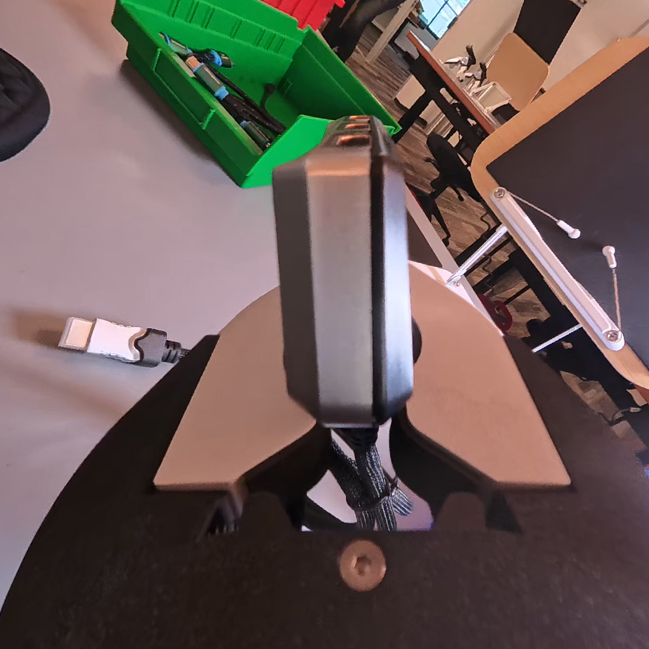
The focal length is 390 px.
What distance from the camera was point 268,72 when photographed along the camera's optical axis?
0.565m

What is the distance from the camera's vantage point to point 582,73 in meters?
0.384

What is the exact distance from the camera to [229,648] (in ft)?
0.155

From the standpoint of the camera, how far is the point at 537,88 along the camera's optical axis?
1.692 m

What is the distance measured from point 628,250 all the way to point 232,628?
0.462 metres

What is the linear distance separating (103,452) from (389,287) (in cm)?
5.8

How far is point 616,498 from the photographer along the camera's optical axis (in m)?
0.059

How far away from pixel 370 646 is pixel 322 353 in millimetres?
34

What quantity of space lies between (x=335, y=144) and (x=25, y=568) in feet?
0.240

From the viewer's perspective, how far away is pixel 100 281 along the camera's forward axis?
0.833ft

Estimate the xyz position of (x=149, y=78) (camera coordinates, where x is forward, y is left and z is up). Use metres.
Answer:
(0.388, 0.172, 0.250)

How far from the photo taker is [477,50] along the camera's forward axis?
14.633ft

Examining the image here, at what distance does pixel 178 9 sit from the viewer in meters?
0.400

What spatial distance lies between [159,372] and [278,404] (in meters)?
0.187

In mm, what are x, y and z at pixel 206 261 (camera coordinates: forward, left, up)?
(314, 91, 53)

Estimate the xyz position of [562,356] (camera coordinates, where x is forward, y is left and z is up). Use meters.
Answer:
(2.003, -1.316, -0.165)

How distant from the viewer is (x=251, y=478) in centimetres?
6.8
